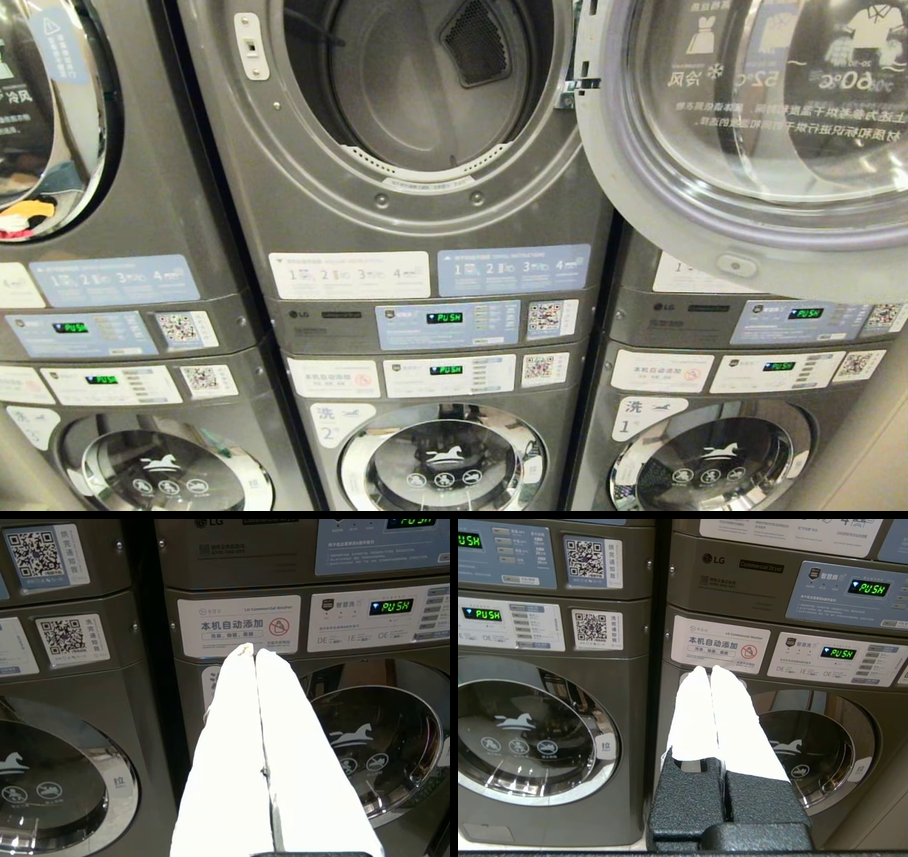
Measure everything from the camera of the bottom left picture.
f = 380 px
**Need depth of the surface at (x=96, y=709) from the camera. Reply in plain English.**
0.716m.

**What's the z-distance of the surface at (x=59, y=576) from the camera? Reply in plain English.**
About 0.559m from the camera.

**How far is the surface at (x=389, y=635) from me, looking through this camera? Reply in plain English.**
0.651m.

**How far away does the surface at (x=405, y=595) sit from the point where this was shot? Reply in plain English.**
0.610m from the camera.

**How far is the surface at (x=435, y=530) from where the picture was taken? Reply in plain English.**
0.551m from the camera.

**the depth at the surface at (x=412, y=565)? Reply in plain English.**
About 0.580m.

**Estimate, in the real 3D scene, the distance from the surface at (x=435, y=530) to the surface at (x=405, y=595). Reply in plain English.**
Around 0.099m, point to point.

